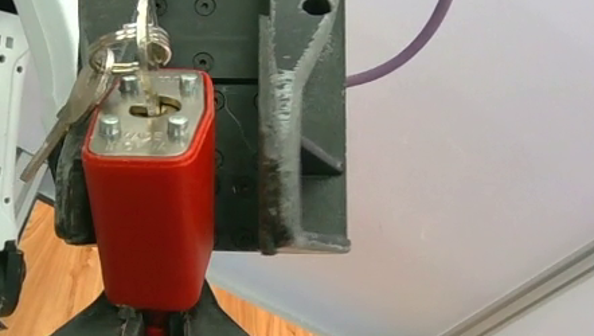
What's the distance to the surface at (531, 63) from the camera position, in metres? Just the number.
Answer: 0.738
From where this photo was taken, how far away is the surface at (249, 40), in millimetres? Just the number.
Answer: 171
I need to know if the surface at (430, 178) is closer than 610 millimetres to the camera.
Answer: No
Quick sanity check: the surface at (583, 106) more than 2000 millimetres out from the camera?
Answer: No
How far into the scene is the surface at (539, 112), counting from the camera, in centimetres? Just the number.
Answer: 77.8
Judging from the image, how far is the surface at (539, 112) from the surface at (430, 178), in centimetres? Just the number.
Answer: 15.0
